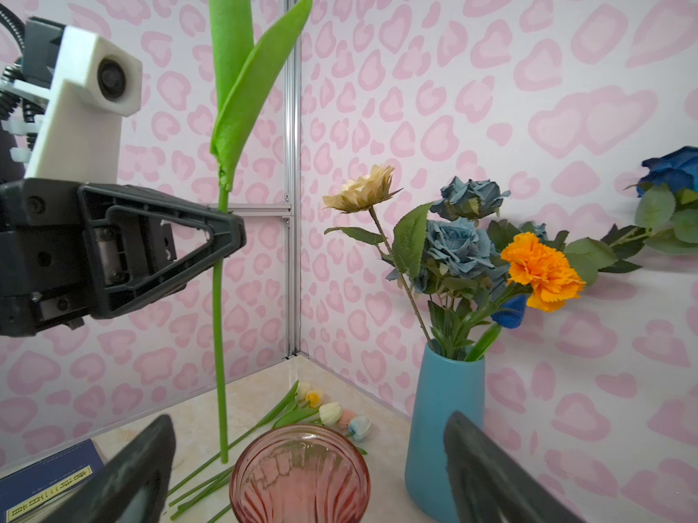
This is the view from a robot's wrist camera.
When a scanner sweeps this picture from top to bottom, does it reach the blue vase seen at (451, 382) earlier than the pink vase seen at (311, 467)?

yes

If I poke the left side of the pink vase seen at (311, 467), as seen in the image, does it move closer to the blue vase seen at (451, 382)?

yes

Between the claim that the blue vase seen at (451, 382) is further left than the pink vase seen at (311, 467) and the claim that the pink vase seen at (311, 467) is further left than the blue vase seen at (451, 382), which is correct, the first claim or the second claim?

the second claim

